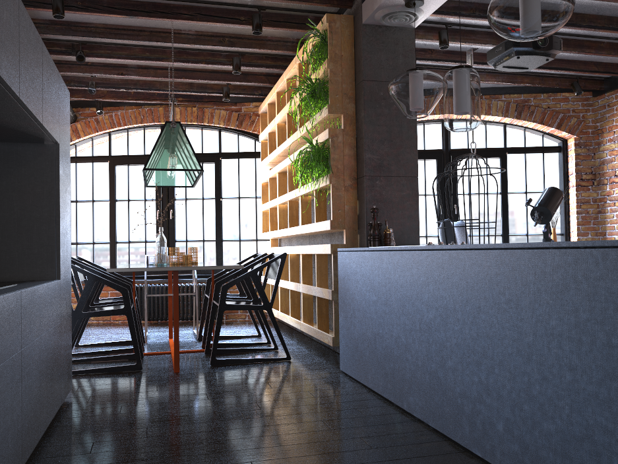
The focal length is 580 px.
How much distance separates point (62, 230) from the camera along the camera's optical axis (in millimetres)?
3186

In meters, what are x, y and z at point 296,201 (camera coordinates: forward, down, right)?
(5.53, -0.29, -0.12)

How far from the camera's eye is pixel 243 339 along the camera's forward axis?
5.54 m

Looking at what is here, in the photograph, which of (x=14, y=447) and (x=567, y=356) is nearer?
(x=567, y=356)

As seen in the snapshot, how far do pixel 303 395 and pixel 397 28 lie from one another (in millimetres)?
2615

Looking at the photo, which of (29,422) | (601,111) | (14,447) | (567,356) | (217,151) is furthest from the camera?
(217,151)

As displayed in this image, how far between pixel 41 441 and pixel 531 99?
6.32 metres

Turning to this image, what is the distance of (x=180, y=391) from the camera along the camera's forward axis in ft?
11.5

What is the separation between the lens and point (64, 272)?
10.6 ft

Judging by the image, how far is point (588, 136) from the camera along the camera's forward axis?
6.91m

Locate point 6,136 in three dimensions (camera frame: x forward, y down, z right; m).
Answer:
(2.89, -0.47, -1.49)

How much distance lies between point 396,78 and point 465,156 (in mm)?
2241

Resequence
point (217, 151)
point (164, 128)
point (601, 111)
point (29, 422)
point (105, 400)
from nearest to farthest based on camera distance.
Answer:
point (29, 422) → point (105, 400) → point (164, 128) → point (601, 111) → point (217, 151)

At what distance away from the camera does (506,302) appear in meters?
2.09

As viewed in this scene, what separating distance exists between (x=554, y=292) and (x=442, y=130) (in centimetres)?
568

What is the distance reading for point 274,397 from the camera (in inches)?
130

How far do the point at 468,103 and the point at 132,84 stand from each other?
4.40 m

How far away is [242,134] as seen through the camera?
281 inches

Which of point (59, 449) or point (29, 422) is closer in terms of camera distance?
point (29, 422)

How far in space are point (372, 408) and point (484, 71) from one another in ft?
14.7

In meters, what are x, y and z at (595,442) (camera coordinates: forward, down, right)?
(1.67, 0.60, 0.82)

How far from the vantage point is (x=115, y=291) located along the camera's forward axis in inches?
281

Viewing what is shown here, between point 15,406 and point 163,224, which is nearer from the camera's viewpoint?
point 15,406
